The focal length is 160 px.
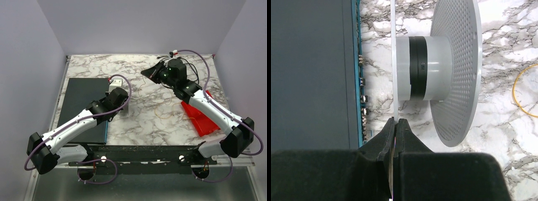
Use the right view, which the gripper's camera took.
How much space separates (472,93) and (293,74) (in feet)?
0.92

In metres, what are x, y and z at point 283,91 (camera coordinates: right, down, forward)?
(-0.204, -0.018, 0.270)

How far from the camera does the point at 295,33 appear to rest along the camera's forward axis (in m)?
0.27

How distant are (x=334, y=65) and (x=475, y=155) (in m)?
0.28

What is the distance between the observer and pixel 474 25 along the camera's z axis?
0.409 feet

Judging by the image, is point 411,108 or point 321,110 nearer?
point 321,110

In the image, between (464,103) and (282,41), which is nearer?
(464,103)

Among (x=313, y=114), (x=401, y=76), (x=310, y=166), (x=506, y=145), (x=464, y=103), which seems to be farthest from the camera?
(x=506, y=145)

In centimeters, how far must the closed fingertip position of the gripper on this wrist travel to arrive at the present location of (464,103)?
6.2

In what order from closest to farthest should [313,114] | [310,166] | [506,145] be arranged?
1. [310,166]
2. [313,114]
3. [506,145]

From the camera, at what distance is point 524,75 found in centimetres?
31.8

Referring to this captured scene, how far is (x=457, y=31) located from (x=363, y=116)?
0.20m

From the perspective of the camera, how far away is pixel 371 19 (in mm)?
320

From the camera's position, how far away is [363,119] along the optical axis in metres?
0.28

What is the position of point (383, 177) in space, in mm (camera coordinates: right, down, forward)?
(-8, 25, 54)

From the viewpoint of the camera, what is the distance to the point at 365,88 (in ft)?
1.03

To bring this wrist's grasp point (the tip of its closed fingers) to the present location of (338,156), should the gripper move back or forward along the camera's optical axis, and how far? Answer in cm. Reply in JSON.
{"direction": "back", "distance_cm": 11.5}

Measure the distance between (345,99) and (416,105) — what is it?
0.13m

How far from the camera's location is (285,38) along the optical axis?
273 millimetres

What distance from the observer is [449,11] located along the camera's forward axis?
168 millimetres

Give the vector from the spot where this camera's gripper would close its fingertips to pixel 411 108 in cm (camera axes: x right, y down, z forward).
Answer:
(1.7, -0.7, 16.4)

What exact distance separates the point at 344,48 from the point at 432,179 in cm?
28.5

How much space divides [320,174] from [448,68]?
0.541 ft

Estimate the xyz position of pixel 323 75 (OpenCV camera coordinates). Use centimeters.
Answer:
(-13.8, -4.5, 27.2)

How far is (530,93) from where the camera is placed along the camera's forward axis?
0.32 metres

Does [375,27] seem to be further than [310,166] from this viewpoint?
Yes

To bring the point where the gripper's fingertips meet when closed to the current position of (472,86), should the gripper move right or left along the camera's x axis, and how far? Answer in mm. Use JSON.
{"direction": "right", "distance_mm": 60}
